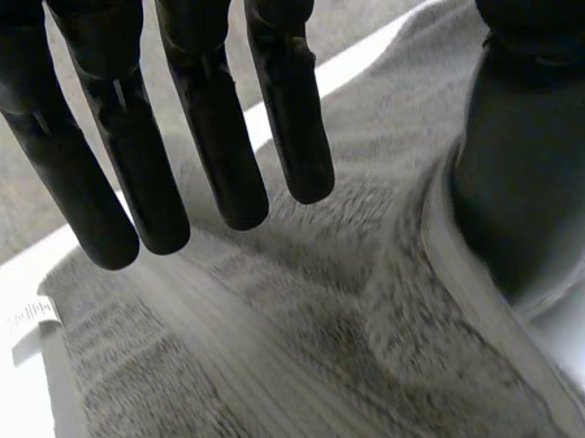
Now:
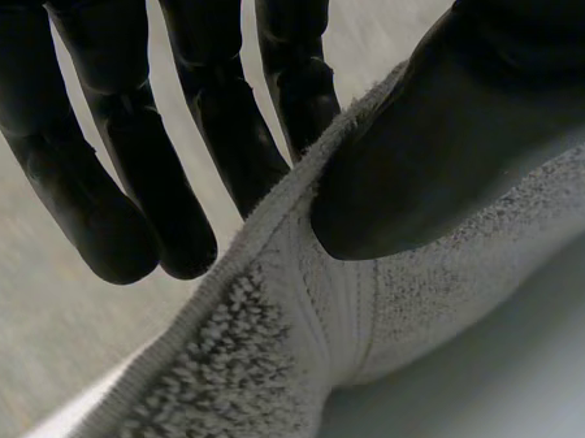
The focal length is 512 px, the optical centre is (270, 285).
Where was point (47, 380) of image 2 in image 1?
out of view
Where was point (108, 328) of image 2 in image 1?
[3, 209]
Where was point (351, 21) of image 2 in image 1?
out of view
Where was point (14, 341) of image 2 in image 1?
out of view
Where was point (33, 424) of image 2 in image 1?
out of view
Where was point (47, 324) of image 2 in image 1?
out of view
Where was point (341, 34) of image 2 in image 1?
out of view
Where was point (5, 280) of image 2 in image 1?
out of view
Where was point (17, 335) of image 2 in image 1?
out of view
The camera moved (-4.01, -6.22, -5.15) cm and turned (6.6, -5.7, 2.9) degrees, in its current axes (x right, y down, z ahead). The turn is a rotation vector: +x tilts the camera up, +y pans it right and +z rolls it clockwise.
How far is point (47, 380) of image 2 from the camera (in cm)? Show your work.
Same point in image 1: out of view, so can't triangulate
Depth ≈ 68.1 cm
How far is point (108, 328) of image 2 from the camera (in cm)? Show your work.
Same point in image 1: (3, 209)
Lens distortion: small
With the camera's turn undone = (3, 209) rotated by (-6.6, 5.7, -2.9) degrees = (65, 282)
Disparity in y = 282 − 328 = -46 px
Pixels from centre = 282 − 285 = -3 px
Depth = (focal length × move down − pixels from centre × move ahead) / disparity = (512 × (-6.22) − (-3) × (-5.15)) / (-46) = (-3184.64 − 15.45) / (-46) = -3200.09 / (-46) = 69.6 cm
